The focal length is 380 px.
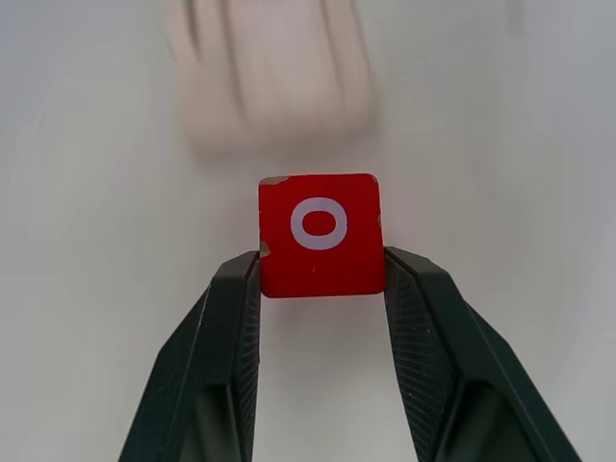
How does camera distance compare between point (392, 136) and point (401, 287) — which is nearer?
point (401, 287)

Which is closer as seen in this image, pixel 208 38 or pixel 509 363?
pixel 509 363

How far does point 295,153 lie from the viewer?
0.12 meters

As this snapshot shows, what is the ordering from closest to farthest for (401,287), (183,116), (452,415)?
(452,415) → (401,287) → (183,116)

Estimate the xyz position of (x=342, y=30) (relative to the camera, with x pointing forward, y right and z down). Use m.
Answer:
(0.122, 0.013, -0.065)

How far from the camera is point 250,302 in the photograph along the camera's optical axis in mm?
77

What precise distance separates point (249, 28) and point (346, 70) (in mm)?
34

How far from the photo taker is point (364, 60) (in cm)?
12.2

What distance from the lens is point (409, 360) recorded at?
0.08 metres

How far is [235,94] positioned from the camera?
0.12m

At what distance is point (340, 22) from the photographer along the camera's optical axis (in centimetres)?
12.2

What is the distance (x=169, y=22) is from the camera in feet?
0.40

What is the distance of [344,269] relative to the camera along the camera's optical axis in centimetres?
9.5

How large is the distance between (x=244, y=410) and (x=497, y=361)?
1.71 inches

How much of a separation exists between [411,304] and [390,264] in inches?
0.67

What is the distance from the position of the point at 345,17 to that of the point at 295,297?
91mm

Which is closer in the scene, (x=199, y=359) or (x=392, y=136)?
(x=199, y=359)

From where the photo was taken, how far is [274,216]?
97 millimetres

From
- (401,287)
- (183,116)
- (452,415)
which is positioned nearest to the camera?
(452,415)

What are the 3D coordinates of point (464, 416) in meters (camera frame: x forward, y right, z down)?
(0.061, 0.026, 0.030)

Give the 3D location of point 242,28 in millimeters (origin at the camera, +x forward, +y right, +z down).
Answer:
(121, -19, -65)

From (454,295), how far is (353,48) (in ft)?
0.29
